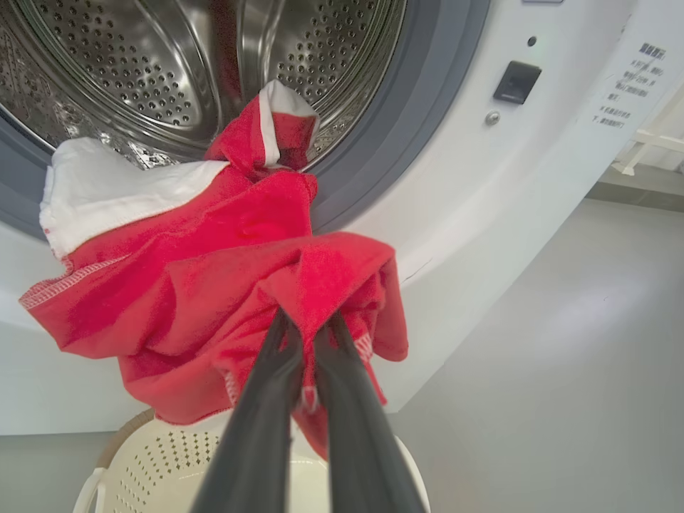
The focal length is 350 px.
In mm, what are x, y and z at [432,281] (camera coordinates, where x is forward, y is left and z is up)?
(291, -74, -21)

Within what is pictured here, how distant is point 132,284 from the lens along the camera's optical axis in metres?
0.19

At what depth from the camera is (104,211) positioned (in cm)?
19.8

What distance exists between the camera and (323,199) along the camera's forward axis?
0.840ft

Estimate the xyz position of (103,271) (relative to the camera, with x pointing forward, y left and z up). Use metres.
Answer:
(0.182, 0.136, -0.009)

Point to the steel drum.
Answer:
(135, 65)

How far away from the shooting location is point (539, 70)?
0.646ft

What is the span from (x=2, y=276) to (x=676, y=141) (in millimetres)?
2017

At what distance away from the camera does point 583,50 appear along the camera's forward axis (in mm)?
188

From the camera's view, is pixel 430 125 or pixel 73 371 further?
pixel 73 371

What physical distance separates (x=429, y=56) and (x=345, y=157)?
90 mm

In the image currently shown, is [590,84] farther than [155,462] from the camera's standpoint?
No

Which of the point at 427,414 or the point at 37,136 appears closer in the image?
the point at 37,136

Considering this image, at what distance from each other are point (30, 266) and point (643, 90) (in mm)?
401

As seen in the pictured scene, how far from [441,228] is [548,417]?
534 mm

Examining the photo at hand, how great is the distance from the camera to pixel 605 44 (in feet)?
0.60

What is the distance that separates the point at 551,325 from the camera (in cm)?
80.5

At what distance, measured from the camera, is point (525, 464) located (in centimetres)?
54.0
